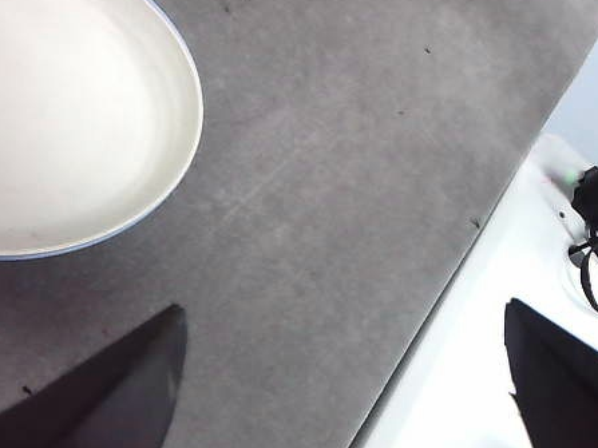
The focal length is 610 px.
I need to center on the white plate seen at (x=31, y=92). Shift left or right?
left
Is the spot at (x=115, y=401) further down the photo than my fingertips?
yes
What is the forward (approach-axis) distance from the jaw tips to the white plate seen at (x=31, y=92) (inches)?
8.7
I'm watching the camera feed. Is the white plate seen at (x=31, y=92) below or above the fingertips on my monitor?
above
